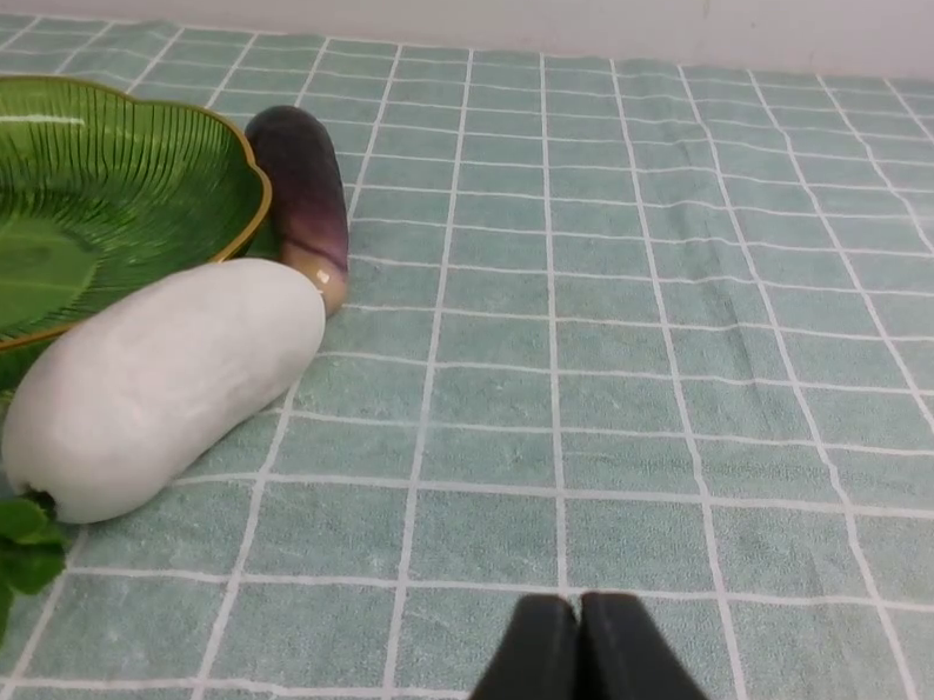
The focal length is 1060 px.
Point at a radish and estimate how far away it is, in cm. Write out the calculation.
Position in the image: (160, 384)
Edge pixels: (103, 310), (211, 446)
Size in the image = √((211 - 103)² + (446 - 310)²) = 174 px
Real size ≈ 5.2 cm
Depth = focal length · real size / size in the image = 1060 · 5.2 / 174 = 31.7 cm
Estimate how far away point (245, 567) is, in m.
0.318
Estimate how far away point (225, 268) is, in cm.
36.0
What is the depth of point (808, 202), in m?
0.571
